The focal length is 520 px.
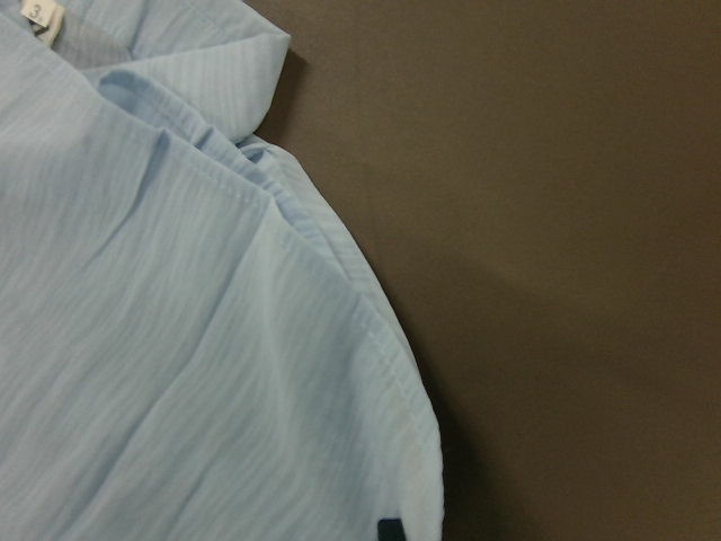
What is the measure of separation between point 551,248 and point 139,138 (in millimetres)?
159

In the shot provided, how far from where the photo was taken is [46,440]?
20.4 cm

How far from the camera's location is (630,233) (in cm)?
17.5

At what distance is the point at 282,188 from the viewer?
0.19 meters

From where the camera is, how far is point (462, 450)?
179 millimetres

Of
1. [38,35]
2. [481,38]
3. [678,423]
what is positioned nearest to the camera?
[678,423]

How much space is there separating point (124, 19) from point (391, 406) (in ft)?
0.62

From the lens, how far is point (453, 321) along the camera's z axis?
184mm

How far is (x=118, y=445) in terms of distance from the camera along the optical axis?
0.20 metres

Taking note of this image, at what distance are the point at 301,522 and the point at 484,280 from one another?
0.339ft

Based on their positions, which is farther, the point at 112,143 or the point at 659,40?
the point at 112,143

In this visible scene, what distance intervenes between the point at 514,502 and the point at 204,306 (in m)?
0.13

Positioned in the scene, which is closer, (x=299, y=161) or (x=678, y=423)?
(x=678, y=423)

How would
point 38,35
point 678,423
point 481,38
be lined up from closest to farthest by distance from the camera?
point 678,423 → point 481,38 → point 38,35

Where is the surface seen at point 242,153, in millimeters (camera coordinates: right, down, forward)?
(-45, -43, 196)

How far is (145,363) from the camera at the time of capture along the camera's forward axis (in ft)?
0.65

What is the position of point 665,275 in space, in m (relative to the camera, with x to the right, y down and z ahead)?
(0.100, 0.002, 0.171)

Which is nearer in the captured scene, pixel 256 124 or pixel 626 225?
pixel 626 225

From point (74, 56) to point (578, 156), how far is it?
0.681 ft

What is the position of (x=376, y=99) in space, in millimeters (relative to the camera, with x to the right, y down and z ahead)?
(6, -64, 196)

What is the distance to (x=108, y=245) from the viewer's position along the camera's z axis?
0.680 feet

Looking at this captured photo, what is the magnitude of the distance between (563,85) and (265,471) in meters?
0.17

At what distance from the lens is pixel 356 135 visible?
196mm
